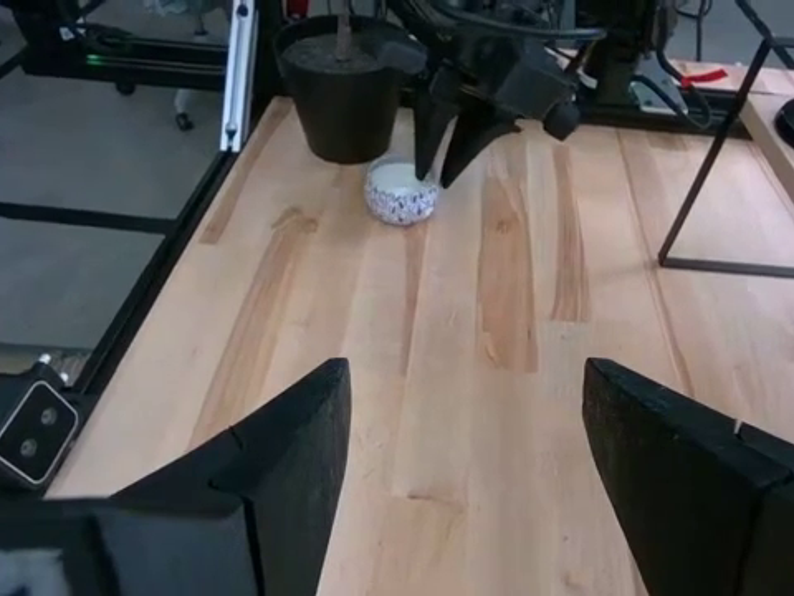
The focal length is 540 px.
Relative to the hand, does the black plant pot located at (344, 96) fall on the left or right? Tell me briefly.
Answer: My answer: left.
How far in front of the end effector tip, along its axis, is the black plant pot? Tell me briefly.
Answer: 38.0 cm ahead.
